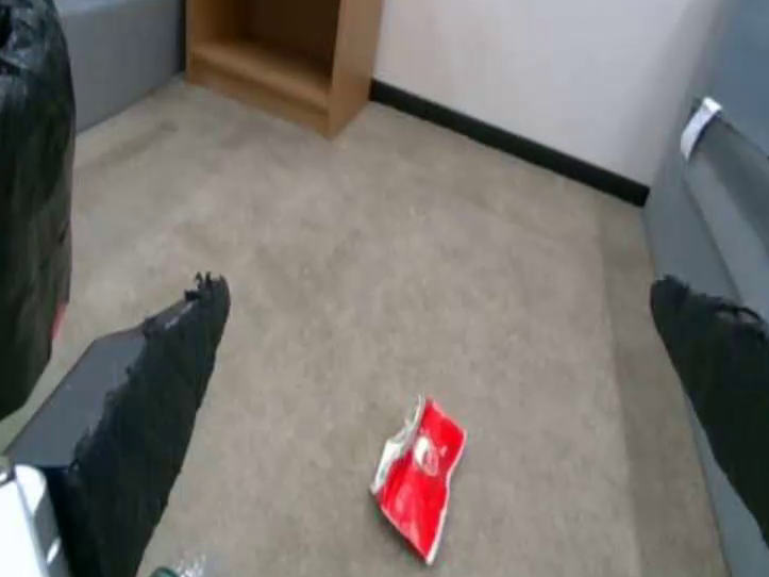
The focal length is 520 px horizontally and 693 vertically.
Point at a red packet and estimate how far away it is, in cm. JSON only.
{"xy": [417, 473], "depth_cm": 58.5}
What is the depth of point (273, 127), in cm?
124.1
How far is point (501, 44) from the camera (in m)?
1.400
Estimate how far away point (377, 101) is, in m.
1.531
